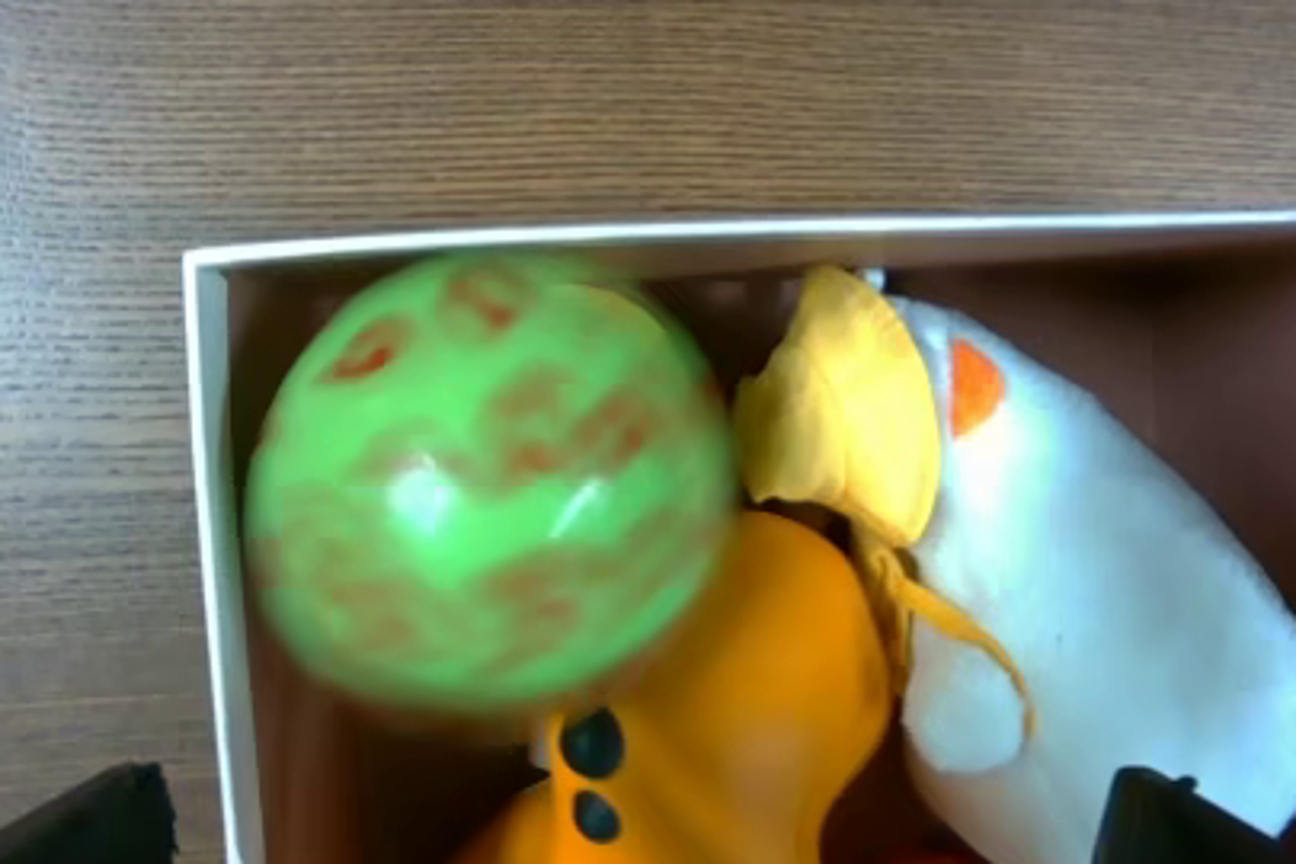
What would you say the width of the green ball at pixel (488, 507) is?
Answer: 7.0 centimetres
